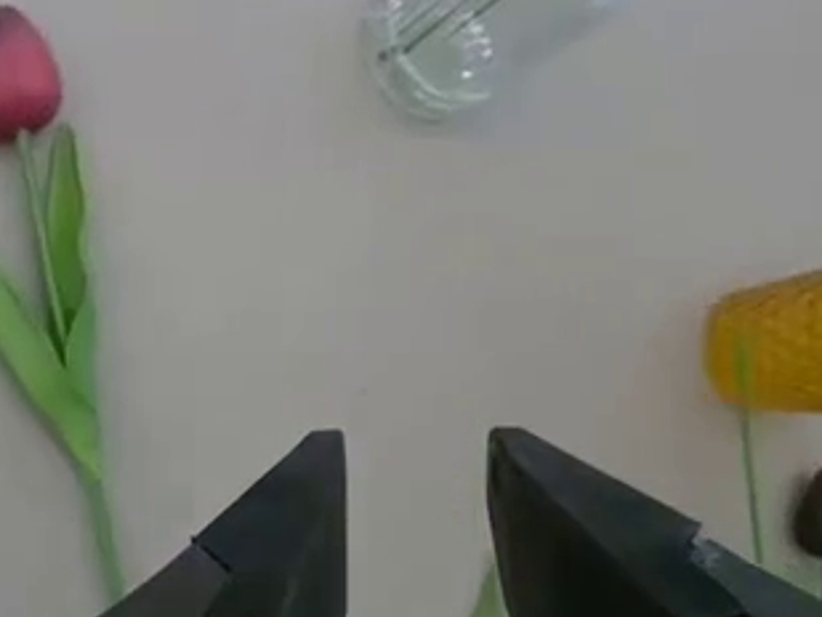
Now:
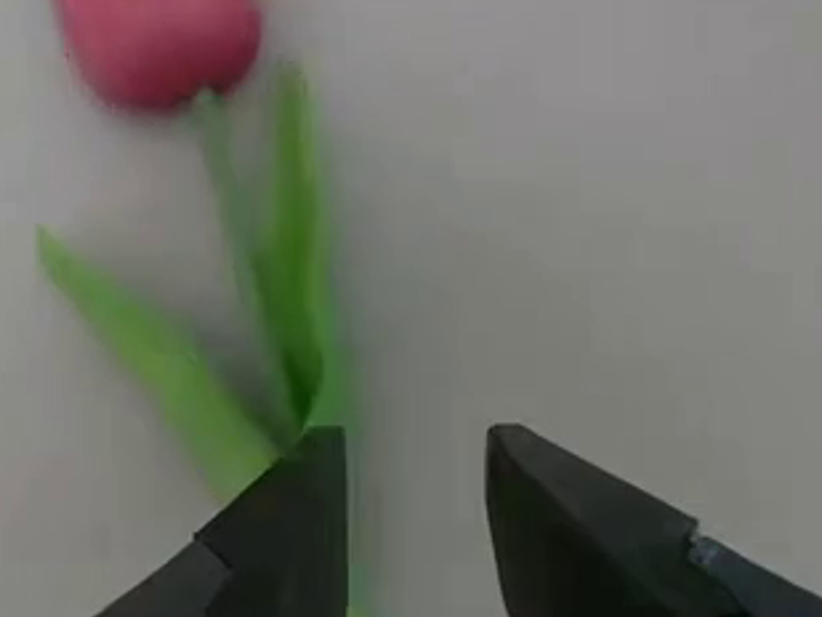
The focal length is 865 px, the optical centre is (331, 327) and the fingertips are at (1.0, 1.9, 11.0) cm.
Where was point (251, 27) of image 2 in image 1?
[56, 103]
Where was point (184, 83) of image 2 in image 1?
[16, 125]
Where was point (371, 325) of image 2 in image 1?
[110, 287]
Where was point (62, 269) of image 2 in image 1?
out of view
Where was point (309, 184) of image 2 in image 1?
[83, 194]
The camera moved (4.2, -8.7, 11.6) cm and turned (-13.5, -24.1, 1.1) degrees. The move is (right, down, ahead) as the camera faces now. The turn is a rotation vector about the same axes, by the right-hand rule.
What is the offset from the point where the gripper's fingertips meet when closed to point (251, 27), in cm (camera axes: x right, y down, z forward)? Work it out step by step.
In image 1: (56, 103)
Lens distortion: small
With the camera's turn undone = (56, 103) rotated by (13.5, 24.1, -1.1) degrees = (416, -117)
Disparity in x = 416 - 251 = 165 px
Pixels from centre = 416 - 331 = 85 px
Depth = (focal length * move right - pixels from centre * move ahead) / disparity = (865 * 4.2 - 85 * 11.6) / 165 = (3633 - 986) / 165 = 2647 / 165 = 16.0 cm
Right of the camera = (x - centre x) * depth / focal length = (251 - 331) * 16.0 / 865 = -1.5 cm
Down from the camera = (y - centre y) * depth / focal length = (27 - 327) * 16.0 / 865 = -5.5 cm
Offset = (right, down, depth) - fingertips = (-1.5, -5.5, 16.0) - (1.0, 1.9, 11.0) = (-2.5, -7.4, 5.0) cm
If I closed now, would that point be between the fingertips? no
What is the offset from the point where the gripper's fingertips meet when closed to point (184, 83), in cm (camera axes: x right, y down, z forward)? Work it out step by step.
In image 1: (16, 125)
Lens distortion: small
With the camera's turn undone = (16, 125) rotated by (13.5, 24.1, -1.1) degrees = (379, -86)
Disparity in x = 379 - 184 = 195 px
Pixels from centre = 379 - 331 = 48 px
Depth = (focal length * move right - pixels from centre * move ahead) / disparity = (865 * 4.2 - 48 * 11.6) / 195 = (3633 - 556.8) / 195 = 3076.2 / 195 = 15.8 cm
Right of the camera = (x - centre x) * depth / focal length = (184 - 331) * 15.8 / 865 = -2.7 cm
Down from the camera = (y - centre y) * depth / focal length = (83 - 327) * 15.8 / 865 = -4.5 cm
Offset = (right, down, depth) - fingertips = (-2.7, -4.5, 15.8) - (1.0, 1.9, 11.0) = (-3.7, -6.4, 4.8) cm
If I closed now, would that point be between the fingertips? no
